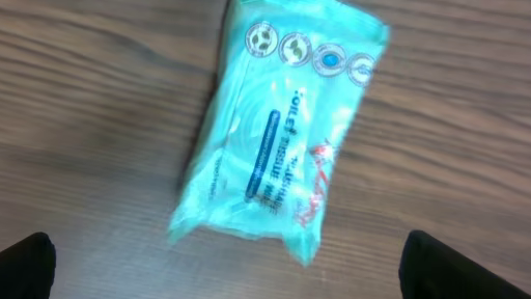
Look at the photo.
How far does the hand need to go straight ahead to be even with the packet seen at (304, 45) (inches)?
3.1in

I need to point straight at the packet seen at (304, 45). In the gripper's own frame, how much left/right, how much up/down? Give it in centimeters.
Right: 3.9cm / up: 4.2cm

